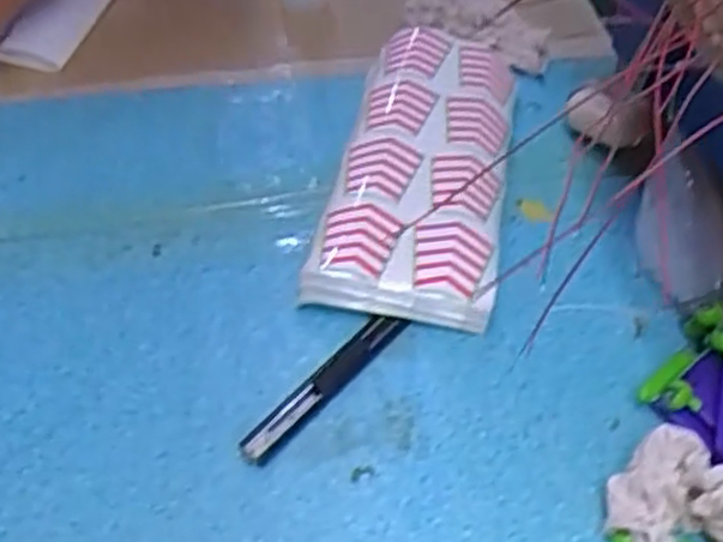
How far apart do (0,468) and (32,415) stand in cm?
2.8

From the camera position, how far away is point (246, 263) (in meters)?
0.489

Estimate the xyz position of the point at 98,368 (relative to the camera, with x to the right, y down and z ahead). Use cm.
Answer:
(-12.6, 4.8, 43.5)

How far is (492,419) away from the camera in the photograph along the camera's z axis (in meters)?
0.420

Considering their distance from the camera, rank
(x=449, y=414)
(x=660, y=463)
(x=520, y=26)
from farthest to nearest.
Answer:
1. (x=520, y=26)
2. (x=449, y=414)
3. (x=660, y=463)

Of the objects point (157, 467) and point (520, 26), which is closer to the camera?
point (157, 467)

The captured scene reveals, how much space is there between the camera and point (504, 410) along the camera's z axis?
0.423 m

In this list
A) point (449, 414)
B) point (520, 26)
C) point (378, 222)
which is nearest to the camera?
point (449, 414)

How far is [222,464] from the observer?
1.318 feet

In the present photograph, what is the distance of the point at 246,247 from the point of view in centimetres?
49.9

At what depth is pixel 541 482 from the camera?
1.312 feet

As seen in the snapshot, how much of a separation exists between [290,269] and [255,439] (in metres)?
0.110

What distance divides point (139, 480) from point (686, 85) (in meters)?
0.282

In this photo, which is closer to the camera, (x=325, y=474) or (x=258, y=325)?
(x=325, y=474)

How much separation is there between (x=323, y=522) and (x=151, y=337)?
13.2cm

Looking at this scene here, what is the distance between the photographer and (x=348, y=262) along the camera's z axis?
1.465 feet

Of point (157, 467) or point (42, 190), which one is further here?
point (42, 190)

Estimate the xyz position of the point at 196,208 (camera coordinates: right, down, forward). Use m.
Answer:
(-0.093, -0.035, 0.509)

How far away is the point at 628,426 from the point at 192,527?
0.689ft

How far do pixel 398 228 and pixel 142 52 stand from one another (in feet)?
1.150

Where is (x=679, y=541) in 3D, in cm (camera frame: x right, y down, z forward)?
(14.0, 12.0, 37.2)

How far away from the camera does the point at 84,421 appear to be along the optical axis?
41.8 cm

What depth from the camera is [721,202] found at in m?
0.448
